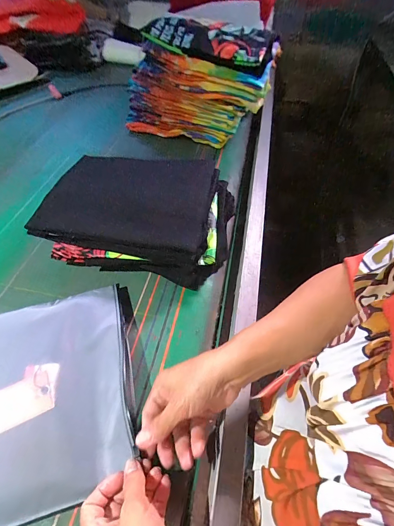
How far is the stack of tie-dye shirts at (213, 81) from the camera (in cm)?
68.6
